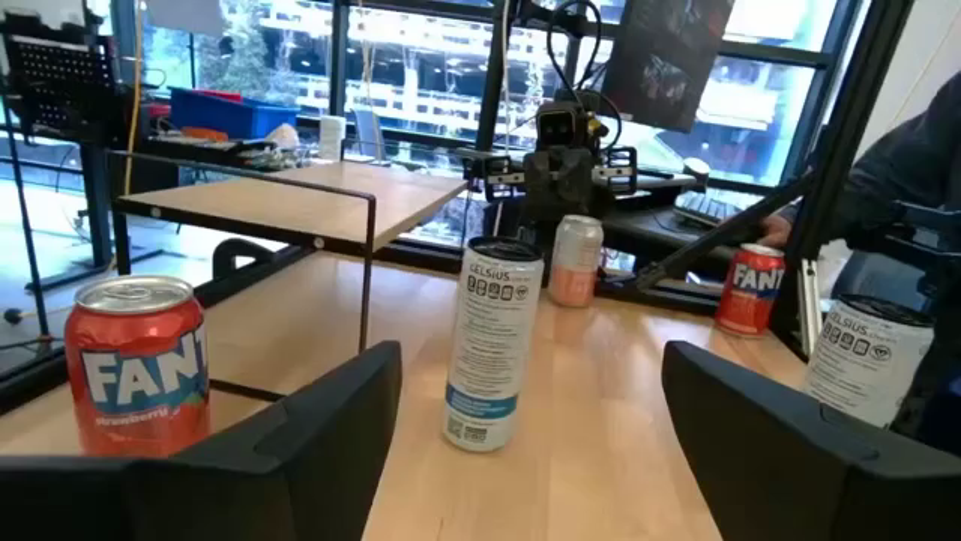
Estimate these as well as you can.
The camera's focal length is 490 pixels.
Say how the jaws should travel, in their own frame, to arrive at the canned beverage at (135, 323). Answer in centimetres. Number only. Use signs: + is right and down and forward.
[-19.4, 5.5, 13.2]
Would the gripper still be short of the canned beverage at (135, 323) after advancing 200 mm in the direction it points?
No
